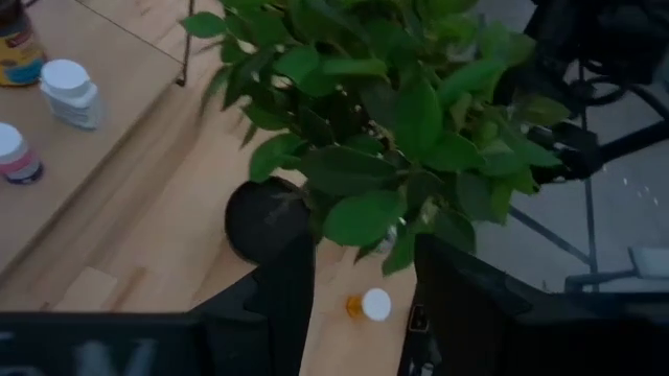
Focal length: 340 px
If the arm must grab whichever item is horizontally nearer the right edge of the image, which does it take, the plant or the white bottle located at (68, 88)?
the plant
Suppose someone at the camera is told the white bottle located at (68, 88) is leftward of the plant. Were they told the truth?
yes
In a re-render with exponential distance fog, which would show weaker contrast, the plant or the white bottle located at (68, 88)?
the white bottle
